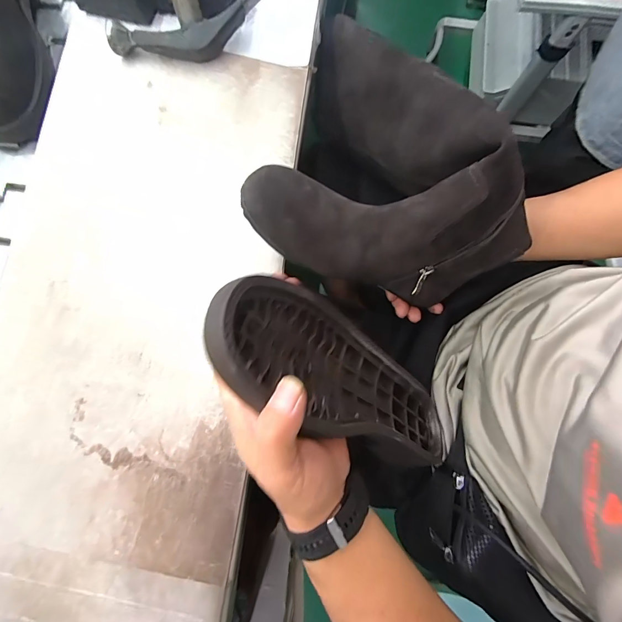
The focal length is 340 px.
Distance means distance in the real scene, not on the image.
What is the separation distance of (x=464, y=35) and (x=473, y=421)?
4.328 ft

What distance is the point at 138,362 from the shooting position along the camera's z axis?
0.994 ft

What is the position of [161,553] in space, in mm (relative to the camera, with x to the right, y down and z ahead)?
(-119, 194, 274)

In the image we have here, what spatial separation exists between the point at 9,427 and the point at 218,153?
30.6 cm

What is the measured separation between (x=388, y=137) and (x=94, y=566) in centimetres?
47.5

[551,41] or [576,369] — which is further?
[551,41]

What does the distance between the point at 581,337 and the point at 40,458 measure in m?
0.459

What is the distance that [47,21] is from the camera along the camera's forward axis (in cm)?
42.4

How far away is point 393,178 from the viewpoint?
406mm

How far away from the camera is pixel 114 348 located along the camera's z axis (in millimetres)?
304

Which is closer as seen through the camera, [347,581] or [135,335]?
[347,581]

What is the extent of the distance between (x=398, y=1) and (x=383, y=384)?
1684 millimetres

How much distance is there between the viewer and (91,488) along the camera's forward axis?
0.284 metres

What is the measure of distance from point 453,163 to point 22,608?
20.14 inches

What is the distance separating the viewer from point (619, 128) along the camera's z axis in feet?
1.965

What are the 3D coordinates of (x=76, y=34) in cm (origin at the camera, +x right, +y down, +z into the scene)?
(-25.9, -30.6, 38.0)

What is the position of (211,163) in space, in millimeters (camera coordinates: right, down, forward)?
(-97, -144, 335)

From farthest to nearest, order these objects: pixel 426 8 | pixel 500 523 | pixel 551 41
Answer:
pixel 426 8 → pixel 551 41 → pixel 500 523

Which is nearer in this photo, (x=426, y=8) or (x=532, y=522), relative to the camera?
(x=532, y=522)

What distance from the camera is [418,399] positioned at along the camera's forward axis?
1.201 feet

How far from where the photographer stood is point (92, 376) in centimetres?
29.9

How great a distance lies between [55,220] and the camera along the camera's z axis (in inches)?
13.39

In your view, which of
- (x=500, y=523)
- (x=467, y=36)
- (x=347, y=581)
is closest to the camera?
(x=347, y=581)
